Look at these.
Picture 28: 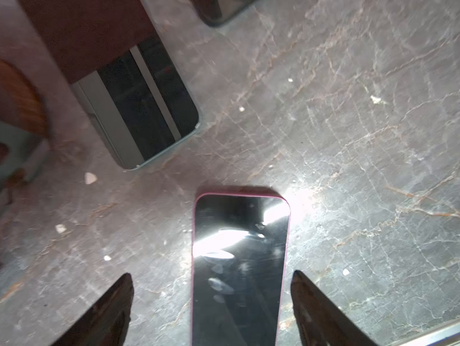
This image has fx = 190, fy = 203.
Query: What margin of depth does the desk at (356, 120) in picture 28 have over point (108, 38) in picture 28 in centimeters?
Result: 2.8
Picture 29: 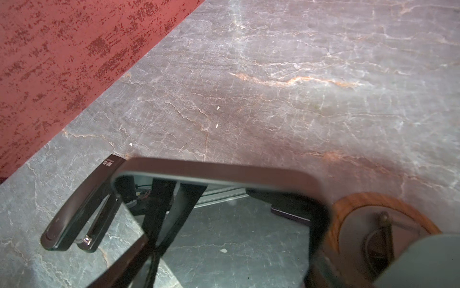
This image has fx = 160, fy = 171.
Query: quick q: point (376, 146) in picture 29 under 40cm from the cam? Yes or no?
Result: yes
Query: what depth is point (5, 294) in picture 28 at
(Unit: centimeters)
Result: 15.2
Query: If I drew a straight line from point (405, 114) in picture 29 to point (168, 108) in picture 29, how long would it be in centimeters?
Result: 30.6
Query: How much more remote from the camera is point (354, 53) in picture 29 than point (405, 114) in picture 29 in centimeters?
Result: 5.1
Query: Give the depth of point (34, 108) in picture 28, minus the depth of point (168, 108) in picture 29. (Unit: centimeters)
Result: -13.9
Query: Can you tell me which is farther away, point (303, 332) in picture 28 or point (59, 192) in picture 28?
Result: point (59, 192) in picture 28
